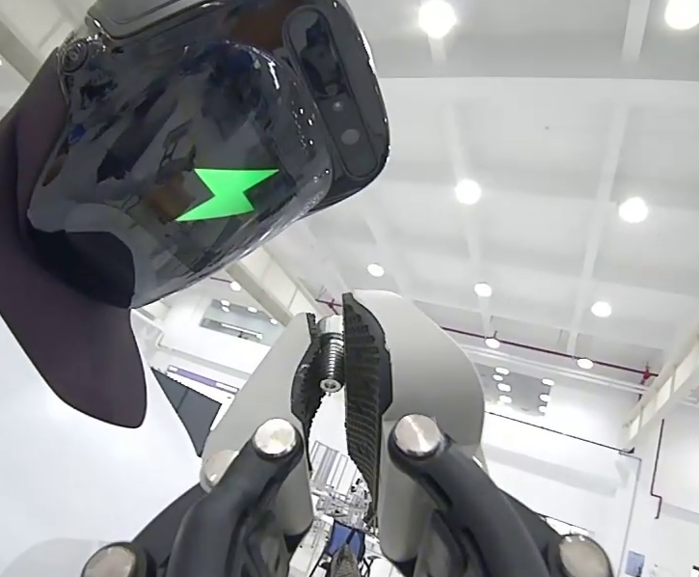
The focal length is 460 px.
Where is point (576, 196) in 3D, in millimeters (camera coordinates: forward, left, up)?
(5638, -2753, 1146)

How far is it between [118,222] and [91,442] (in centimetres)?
12.2

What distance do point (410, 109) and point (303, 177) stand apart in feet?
18.17

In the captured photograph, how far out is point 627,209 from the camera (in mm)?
5472

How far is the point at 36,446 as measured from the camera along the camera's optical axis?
0.631 feet

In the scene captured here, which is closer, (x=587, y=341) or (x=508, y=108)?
(x=508, y=108)

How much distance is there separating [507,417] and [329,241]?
4635mm

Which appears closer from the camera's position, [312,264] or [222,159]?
[222,159]

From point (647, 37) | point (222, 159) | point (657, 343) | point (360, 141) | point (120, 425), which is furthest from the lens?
point (657, 343)

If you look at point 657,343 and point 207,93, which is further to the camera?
point 657,343

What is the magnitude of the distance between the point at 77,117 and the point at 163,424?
0.18 metres

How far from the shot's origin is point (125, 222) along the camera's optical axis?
274 millimetres

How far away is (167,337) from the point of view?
942.8cm

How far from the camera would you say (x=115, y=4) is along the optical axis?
26.2 centimetres

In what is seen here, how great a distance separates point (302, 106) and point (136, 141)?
3.60 inches

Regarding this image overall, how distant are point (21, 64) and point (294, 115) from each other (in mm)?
7848

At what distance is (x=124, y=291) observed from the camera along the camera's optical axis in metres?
0.30

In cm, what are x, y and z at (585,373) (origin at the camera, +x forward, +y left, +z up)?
(828.5, -433.3, -157.5)

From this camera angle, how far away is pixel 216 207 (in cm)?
28.9

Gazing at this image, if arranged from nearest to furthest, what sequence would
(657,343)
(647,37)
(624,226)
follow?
1. (647,37)
2. (624,226)
3. (657,343)

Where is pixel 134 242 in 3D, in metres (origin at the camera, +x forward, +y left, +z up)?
(0.282, 0.127, 0.026)

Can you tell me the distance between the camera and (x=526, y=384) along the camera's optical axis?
859.5 cm

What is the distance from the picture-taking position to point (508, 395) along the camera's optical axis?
8.63 meters
